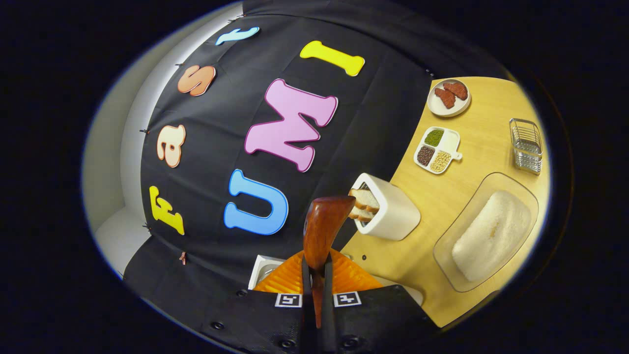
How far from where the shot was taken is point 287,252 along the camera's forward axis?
761 mm

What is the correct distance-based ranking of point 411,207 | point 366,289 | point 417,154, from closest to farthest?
point 366,289, point 411,207, point 417,154

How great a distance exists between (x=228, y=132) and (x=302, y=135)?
1.076ft

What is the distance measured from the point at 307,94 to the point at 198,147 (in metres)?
0.566

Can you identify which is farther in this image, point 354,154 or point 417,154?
point 354,154

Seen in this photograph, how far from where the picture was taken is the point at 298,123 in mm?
584

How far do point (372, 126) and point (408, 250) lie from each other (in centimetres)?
54.8

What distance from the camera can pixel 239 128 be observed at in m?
0.573

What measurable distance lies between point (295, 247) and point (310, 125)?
2.239ft

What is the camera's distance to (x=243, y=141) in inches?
23.41

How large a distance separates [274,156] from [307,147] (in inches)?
5.66

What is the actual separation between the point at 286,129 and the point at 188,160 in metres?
0.526

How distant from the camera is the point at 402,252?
384 millimetres

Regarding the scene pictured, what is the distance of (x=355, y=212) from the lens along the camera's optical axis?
0.411 meters

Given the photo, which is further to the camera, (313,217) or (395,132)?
(395,132)

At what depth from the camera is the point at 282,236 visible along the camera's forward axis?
75.4 cm

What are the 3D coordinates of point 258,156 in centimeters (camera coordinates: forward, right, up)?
(62.2, -23.7, 11.1)

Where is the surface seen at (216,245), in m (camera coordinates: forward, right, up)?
(0.694, -0.560, -0.422)

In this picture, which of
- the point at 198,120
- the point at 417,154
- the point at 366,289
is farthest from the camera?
the point at 198,120

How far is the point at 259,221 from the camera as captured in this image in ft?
2.335

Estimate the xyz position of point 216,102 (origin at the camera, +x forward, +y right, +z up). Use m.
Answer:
(0.518, -0.442, 0.393)

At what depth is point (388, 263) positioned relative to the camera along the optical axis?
410 mm

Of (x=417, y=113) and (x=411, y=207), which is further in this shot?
(x=417, y=113)
